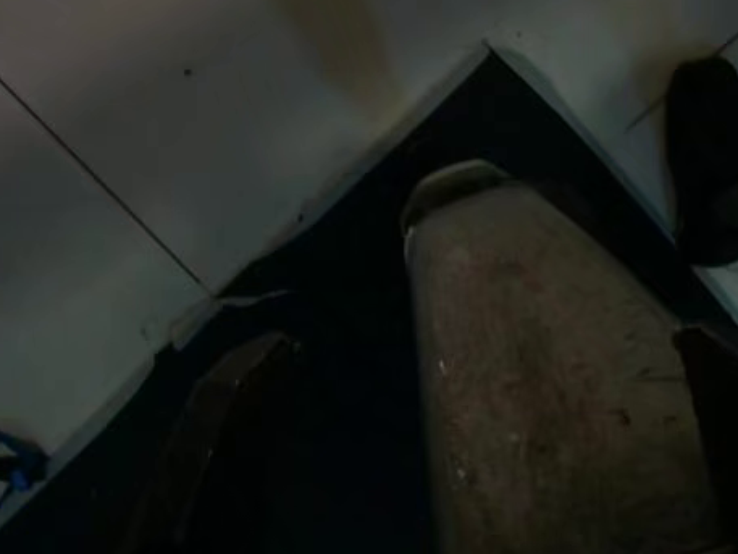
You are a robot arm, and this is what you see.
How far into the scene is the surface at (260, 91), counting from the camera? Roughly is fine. 55 cm
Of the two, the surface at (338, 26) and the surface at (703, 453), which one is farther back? the surface at (338, 26)
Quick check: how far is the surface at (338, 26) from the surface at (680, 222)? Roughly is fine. 35 cm
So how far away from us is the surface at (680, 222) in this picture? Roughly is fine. 58 cm
